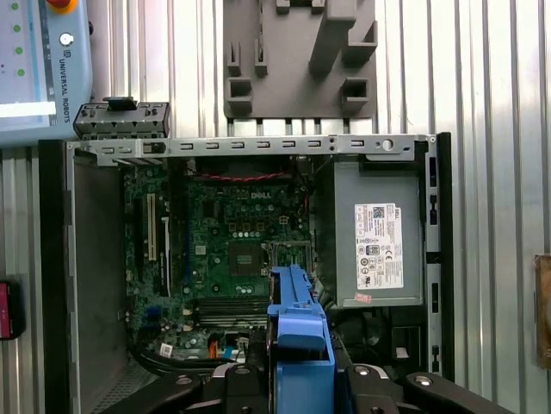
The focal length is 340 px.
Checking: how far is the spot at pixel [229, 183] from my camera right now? 34.3 centimeters
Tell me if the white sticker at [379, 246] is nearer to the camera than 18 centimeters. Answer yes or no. no
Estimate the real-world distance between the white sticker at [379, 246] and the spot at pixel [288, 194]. 16.9 centimeters
